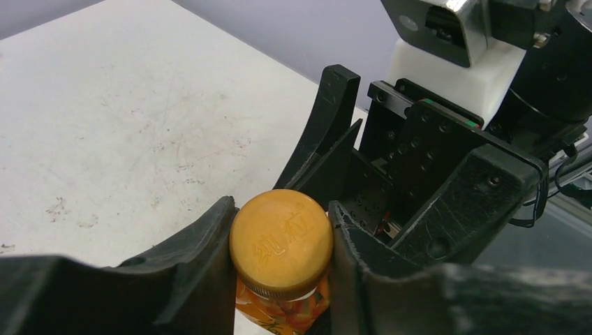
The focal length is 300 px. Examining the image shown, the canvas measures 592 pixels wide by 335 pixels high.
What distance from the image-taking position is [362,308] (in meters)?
0.065

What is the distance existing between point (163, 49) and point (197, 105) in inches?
6.90

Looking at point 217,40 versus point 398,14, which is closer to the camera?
point 398,14

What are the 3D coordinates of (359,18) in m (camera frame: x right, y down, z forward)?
(0.131, -0.309, 0.607)

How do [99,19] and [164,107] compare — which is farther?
[99,19]

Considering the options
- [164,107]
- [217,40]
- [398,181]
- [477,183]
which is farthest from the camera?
[217,40]

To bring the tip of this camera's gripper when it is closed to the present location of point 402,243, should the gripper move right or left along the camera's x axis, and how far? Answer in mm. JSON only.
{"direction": "right", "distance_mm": 54}

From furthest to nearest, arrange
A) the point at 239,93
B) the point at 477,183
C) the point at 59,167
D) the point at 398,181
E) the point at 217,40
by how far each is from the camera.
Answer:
1. the point at 217,40
2. the point at 239,93
3. the point at 59,167
4. the point at 398,181
5. the point at 477,183

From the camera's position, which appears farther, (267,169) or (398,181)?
(267,169)

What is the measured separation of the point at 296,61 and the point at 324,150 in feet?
2.040

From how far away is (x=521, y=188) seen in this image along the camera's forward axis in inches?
4.29

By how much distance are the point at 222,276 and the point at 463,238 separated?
0.096 metres

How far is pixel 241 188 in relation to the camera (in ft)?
1.656

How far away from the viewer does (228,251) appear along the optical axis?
0.358ft

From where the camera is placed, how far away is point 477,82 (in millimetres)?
134

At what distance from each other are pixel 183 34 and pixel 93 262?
0.518 metres

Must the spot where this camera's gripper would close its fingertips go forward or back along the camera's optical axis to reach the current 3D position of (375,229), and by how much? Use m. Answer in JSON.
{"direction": "forward", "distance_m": 0.045}

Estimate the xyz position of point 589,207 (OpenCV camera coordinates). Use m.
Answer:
(0.685, 0.084, 0.694)

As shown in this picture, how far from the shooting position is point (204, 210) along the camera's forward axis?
468mm

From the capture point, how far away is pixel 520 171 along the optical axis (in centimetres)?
11.1

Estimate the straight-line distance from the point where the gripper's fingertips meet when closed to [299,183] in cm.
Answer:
3.2

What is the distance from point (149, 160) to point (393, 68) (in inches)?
17.22

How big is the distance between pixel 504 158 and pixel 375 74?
601 mm

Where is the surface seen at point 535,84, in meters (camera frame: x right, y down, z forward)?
(0.132, -0.048, 0.163)

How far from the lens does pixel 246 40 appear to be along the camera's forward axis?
2.540 feet

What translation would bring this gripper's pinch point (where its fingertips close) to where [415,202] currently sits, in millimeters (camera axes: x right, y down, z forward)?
(72, 0, 17)

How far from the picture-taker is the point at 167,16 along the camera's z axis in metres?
0.703
